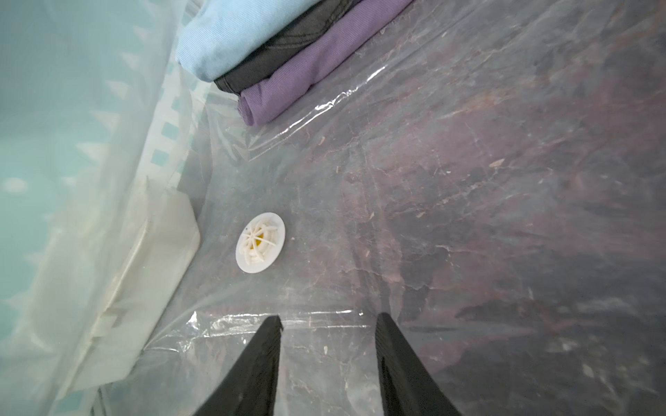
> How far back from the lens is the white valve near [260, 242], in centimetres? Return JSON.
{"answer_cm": 22.9}
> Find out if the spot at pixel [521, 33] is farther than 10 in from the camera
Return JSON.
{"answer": false}
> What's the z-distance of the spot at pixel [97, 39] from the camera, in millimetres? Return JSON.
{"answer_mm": 419}
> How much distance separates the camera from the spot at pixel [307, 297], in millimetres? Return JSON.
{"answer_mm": 182}
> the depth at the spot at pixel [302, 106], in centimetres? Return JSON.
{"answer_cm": 26.1}
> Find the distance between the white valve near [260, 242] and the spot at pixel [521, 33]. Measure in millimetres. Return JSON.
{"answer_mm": 241}
